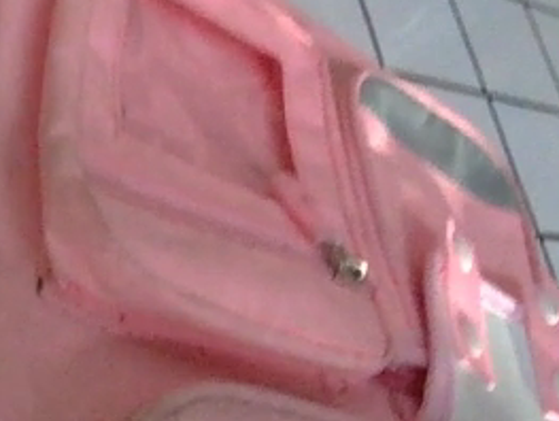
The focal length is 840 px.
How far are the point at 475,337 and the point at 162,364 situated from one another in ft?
0.396

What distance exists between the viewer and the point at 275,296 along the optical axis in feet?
0.761

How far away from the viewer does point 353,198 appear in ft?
0.921

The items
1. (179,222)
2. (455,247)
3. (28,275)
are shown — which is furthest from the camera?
(455,247)

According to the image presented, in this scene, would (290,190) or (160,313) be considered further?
(290,190)

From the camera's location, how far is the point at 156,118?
0.253 meters

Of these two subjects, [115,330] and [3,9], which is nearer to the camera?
[115,330]

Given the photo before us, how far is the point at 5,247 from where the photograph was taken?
18.8cm

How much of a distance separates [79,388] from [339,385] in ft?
0.271

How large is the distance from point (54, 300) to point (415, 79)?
1.241ft

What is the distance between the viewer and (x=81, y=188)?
209 mm

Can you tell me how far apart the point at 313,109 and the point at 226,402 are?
0.135 metres

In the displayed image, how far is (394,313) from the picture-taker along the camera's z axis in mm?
257

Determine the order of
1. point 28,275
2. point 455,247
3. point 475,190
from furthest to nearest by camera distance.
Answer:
point 475,190 → point 455,247 → point 28,275

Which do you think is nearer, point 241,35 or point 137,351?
point 137,351

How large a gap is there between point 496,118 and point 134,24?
1.181ft

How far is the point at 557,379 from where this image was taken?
31.9cm

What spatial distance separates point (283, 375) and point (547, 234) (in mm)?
364

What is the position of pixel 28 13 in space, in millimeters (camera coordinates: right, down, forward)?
(-72, -57, 234)

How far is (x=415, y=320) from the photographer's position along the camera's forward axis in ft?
0.872

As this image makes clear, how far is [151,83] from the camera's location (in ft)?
0.852

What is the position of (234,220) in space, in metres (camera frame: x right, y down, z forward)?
(-0.013, 0.003, 0.241)

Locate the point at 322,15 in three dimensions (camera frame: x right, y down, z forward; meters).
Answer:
(0.023, -0.112, 0.495)
